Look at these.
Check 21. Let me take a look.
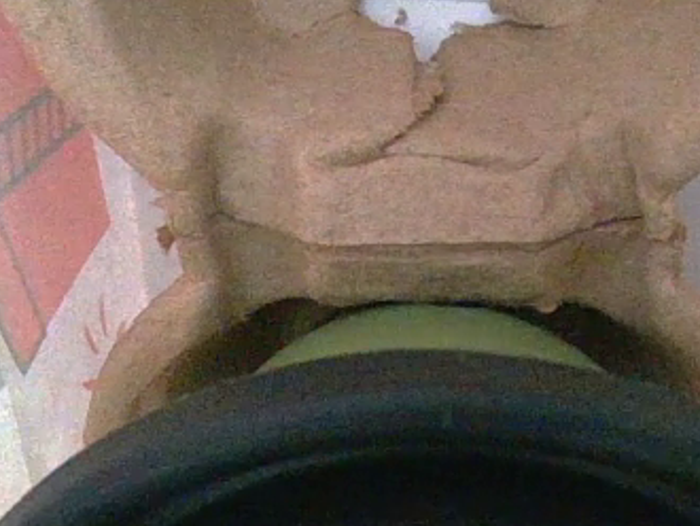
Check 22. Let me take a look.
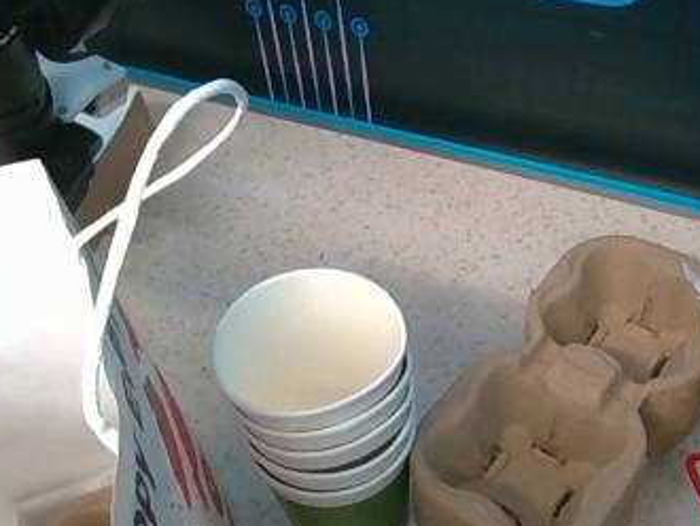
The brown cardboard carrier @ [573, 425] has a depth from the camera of 420 millimetres.
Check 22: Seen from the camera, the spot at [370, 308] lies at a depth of 390 millimetres.
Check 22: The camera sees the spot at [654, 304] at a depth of 481 millimetres.
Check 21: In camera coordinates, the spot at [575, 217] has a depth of 115 millimetres.
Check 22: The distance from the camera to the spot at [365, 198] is 712 millimetres.
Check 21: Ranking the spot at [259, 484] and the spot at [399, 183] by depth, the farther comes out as the spot at [399, 183].
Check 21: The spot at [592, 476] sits 58 millimetres from the camera.
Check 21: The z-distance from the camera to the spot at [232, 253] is 125 millimetres.
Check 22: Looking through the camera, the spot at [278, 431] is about 360 millimetres away.
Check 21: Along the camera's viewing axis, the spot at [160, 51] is 124 millimetres out.
